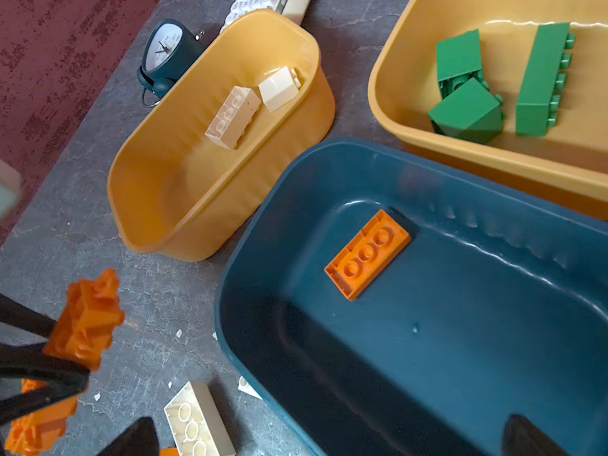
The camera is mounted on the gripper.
Q1. After turning this image a quarter turn clockwise, is the orange brick @ (382, 239) above or below the green brick @ (542, 87)?
A1. above

Q2. For someone looking through this camera's viewfinder, is the green brick @ (542, 87) on their left or right?
A2. right

Q3. Which way, leftward or rightward in the camera's view, must the orange brick @ (382, 239) be slid to knock into the white block @ (202, 438)?
A3. leftward

Q4. Compared with panning left, does panning the camera right carry more or less chance of the white block @ (202, 438) blocking the middle of the view?
A4. less

